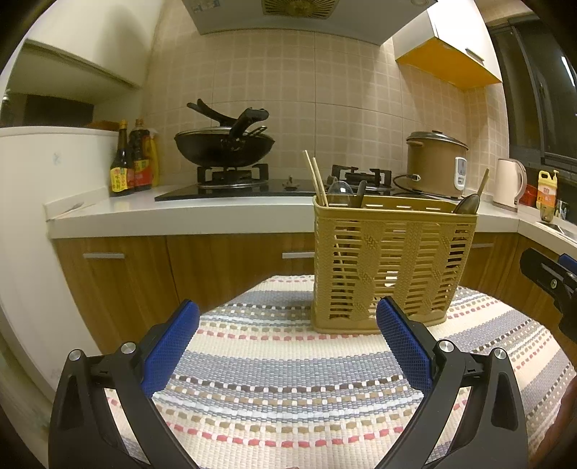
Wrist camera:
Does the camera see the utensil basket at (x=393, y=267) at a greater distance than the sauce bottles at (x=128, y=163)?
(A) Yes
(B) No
B
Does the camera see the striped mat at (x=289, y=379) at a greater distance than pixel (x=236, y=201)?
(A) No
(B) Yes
A
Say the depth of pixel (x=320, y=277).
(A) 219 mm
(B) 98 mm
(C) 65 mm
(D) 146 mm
A
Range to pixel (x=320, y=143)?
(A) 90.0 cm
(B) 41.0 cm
A
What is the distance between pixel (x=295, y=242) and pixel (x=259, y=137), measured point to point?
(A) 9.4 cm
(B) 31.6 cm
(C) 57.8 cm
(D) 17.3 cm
B
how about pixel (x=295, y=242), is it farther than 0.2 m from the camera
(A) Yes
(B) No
A
